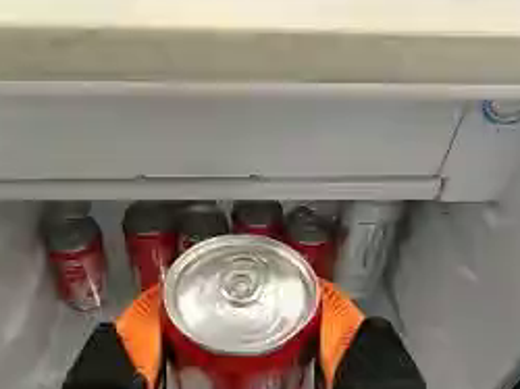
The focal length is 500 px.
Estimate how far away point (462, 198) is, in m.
0.35
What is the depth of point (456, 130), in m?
0.31
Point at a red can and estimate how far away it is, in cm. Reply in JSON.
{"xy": [310, 231], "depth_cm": 51.2}
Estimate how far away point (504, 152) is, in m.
0.32
